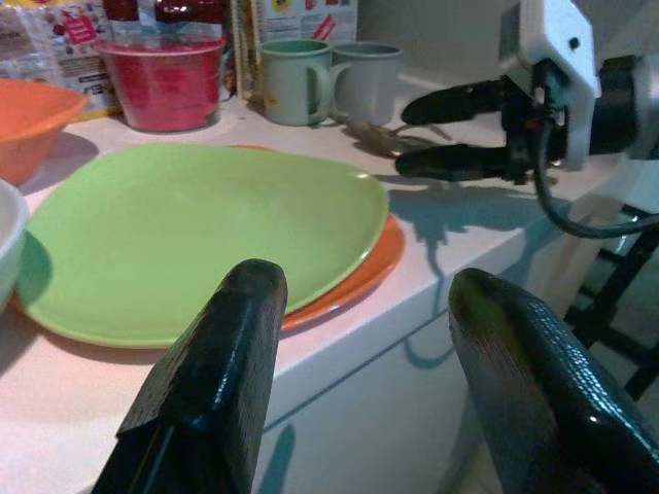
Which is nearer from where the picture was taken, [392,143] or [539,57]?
[539,57]

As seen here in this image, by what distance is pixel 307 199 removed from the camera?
323mm

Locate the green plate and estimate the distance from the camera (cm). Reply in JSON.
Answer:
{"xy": [197, 232], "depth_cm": 28.5}

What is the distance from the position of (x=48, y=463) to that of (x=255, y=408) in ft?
0.467

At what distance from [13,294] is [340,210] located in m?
0.202

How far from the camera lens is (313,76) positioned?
46.0cm

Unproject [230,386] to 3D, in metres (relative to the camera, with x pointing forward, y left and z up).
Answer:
(0.061, 0.015, -0.020)

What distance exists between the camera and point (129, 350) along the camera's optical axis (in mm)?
207

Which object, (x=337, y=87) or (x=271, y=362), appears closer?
(x=271, y=362)

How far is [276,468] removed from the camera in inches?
11.09

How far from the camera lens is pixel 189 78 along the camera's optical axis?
17.18 inches

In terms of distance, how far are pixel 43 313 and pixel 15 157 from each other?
174mm

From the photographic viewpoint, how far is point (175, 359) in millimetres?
67

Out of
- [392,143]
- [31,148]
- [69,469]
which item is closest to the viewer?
[69,469]

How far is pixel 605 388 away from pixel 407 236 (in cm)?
24.3

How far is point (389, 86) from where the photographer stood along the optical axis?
48.6cm

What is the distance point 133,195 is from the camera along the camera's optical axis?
0.314 meters

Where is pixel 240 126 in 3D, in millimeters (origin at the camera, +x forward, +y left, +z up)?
(490, 108, 144)
